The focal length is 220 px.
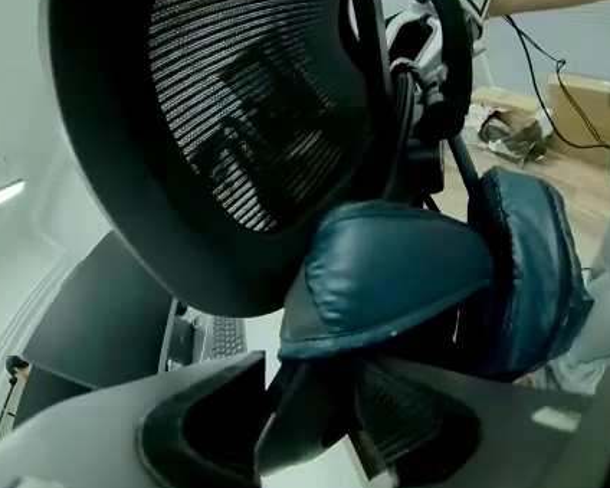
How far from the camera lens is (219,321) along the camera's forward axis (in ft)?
1.86

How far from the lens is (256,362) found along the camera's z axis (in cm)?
7.7

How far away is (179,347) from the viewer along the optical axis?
56.2 centimetres

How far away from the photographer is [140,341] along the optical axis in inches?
16.93

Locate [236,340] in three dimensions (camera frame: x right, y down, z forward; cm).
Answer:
(-16.5, 23.2, 48.3)

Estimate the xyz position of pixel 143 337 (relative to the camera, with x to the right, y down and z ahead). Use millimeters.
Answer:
(-407, 232, 445)

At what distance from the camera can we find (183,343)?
58.4cm

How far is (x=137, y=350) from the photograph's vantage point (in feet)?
1.34

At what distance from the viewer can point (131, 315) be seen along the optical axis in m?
0.46

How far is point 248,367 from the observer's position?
7.1 centimetres

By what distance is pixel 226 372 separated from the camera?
0.07 meters
